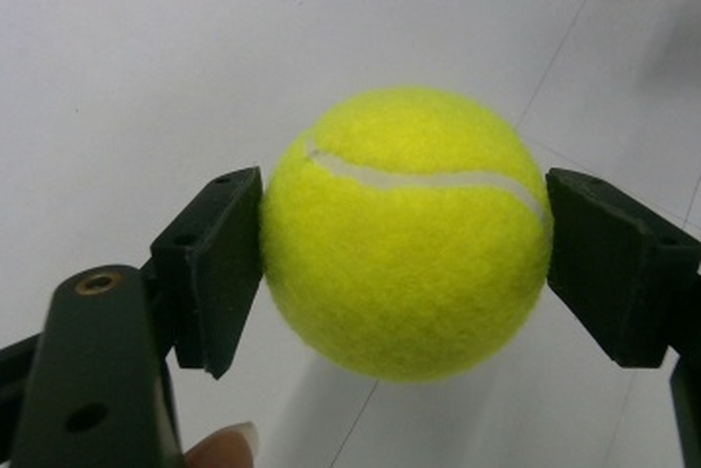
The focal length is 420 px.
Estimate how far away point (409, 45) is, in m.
0.23
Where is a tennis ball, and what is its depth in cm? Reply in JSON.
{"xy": [407, 221], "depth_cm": 6.4}
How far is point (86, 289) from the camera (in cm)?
7.2
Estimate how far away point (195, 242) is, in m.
0.07
